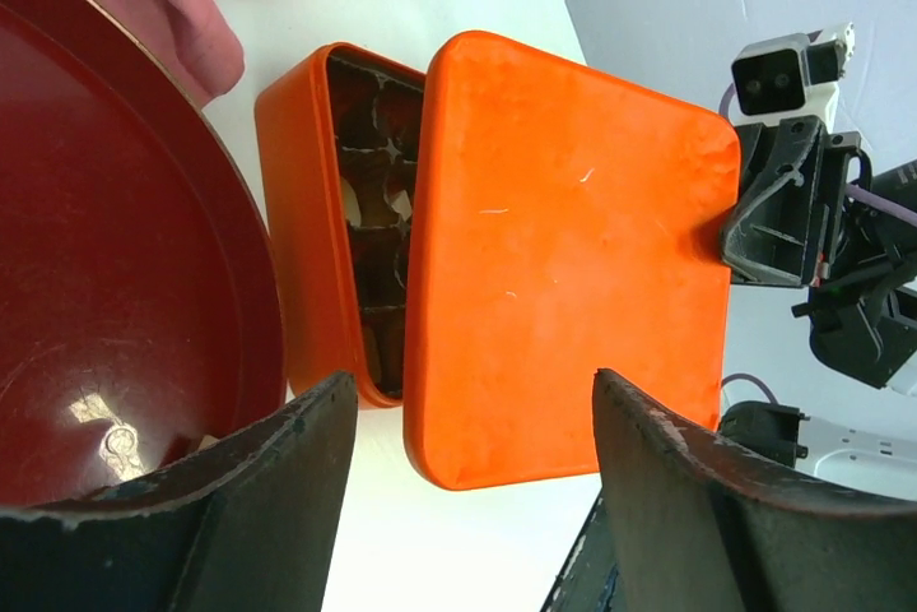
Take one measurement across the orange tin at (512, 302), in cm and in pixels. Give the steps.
Physical size ≈ 18.2 cm
Edges: (489, 34), (528, 480)
Size in pixels = √((528 - 489)² + (480 - 34)²) = 448 px
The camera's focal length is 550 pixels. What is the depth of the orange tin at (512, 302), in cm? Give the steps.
Distance from the camera = focal length × physical size / size in pixels = 550 × 18.2 / 448 = 22.3 cm
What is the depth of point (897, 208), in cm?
34.1
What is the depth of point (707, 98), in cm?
68.6
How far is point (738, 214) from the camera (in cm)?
28.9
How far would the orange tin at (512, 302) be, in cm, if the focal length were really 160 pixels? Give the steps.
Distance from the camera = focal length × physical size / size in pixels = 160 × 18.2 / 448 = 6.5 cm
